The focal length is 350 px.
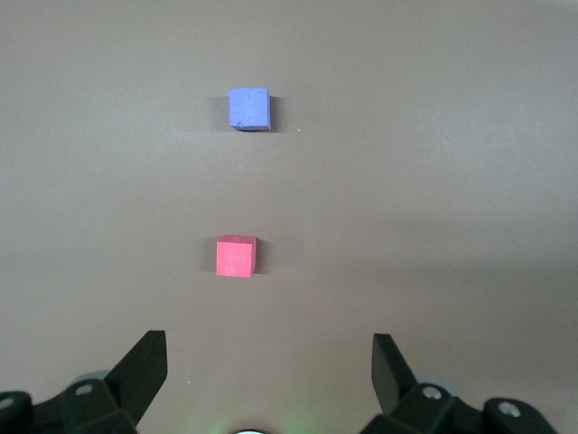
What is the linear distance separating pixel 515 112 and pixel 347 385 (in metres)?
0.589

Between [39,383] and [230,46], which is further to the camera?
[39,383]

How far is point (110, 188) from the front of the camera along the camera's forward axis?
2.092 ft

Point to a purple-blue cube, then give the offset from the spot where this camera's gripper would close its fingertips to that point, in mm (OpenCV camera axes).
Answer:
(249,108), offset (-57, -241, 394)

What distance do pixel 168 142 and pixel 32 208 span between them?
28.8cm

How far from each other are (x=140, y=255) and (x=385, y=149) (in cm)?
48.9

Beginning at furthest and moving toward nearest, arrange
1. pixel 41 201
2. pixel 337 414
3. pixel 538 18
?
pixel 337 414
pixel 41 201
pixel 538 18

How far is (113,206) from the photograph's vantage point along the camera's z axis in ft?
2.108

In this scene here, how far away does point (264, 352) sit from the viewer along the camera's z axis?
0.680 meters

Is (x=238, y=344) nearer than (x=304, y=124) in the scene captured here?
No

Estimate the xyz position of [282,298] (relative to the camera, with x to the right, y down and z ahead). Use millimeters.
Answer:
(-18, 147, 663)

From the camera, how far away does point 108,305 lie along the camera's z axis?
0.671 metres

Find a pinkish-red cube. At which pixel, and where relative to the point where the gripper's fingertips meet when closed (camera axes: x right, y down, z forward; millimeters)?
(237, 255), offset (-82, -4, 428)

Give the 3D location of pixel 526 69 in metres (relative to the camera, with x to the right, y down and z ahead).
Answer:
(0.402, -0.259, 0.592)

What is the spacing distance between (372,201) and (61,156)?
1.867 feet

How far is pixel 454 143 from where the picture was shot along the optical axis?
61.3 cm

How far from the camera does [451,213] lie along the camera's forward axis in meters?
0.632

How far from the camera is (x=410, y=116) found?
60.8cm

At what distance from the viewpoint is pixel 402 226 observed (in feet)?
2.091
